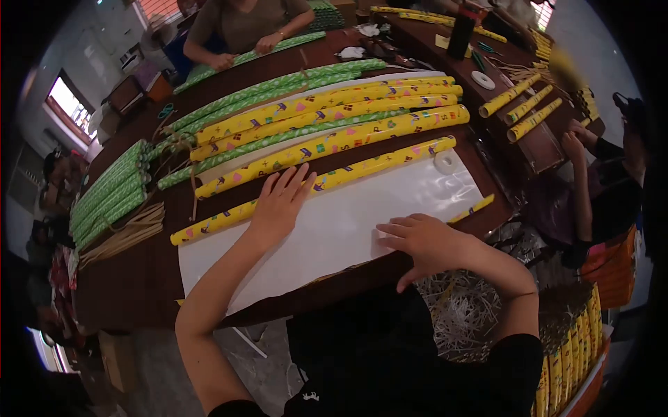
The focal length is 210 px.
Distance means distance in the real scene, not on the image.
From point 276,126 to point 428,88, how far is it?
1.283ft

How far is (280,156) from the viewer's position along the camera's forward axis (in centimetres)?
42.1

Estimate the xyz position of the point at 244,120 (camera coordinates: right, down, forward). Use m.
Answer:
(-0.193, -0.194, 0.409)

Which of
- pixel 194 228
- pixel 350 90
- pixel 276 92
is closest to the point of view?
pixel 194 228

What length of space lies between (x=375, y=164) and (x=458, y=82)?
15.58 inches

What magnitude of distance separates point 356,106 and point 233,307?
0.488 meters

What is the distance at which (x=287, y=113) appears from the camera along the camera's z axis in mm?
426

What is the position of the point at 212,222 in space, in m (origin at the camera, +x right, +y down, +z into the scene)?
(-0.252, 0.028, 0.394)

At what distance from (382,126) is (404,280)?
1.029 ft

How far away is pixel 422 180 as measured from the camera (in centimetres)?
41.7

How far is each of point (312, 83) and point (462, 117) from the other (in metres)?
0.409

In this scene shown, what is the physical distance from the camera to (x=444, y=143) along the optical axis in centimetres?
42.6

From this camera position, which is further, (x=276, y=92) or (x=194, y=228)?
(x=276, y=92)

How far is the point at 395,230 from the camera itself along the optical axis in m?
0.333

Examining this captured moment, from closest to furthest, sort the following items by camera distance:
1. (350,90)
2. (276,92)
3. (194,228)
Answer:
(194,228) → (350,90) → (276,92)

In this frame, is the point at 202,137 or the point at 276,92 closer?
the point at 202,137

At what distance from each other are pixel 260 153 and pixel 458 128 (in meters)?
0.500

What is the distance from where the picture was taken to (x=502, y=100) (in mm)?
378

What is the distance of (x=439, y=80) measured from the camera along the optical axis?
1.548 feet

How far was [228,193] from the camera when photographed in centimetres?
51.7

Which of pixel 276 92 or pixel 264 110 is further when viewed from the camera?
pixel 276 92

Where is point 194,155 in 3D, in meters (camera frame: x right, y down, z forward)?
(-0.343, -0.134, 0.434)

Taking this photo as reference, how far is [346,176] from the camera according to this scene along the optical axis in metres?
0.414
